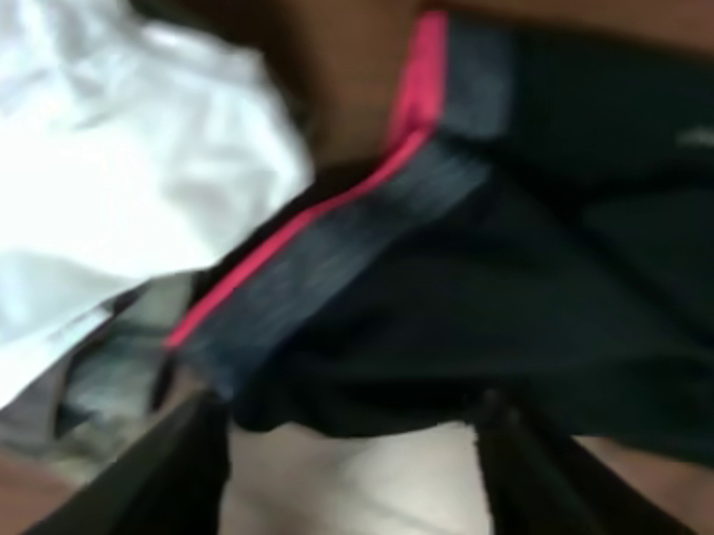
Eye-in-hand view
Prompt: Would the cloth at (627, 242) be left of centre in a horizontally flipped copy of this image?
Response: yes

Prompt: Suppose a sheet of paper hides the photo's left half. Would most of the cloth at (627, 242) be hidden?
Response: no

